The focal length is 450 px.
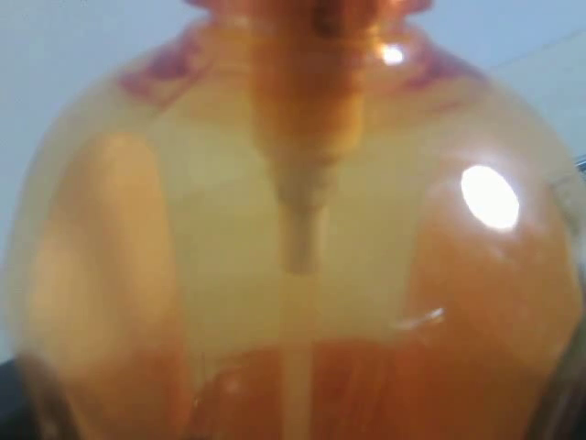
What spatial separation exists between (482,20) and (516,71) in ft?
0.20

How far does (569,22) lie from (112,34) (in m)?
0.43

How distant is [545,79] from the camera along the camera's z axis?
43.1 centimetres

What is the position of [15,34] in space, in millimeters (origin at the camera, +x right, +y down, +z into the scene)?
(-215, -129, 354)

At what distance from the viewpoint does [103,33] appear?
0.37 meters

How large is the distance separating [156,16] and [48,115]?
0.13 metres

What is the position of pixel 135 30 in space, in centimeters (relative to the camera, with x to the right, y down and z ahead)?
(-12.7, -13.8, 37.2)

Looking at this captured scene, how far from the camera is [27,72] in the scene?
1.218ft

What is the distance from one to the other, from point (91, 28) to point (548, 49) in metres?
0.41

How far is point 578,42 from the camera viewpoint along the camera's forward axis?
0.43 metres

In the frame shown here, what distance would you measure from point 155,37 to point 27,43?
3.85 inches

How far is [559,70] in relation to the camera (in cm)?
42.9

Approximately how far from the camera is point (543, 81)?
43.1cm

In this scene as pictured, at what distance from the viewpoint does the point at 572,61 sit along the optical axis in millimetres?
428

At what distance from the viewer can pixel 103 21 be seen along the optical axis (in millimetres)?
363

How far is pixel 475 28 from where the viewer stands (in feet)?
1.43

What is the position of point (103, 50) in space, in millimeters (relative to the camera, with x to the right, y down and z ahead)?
(-154, -123, 375)
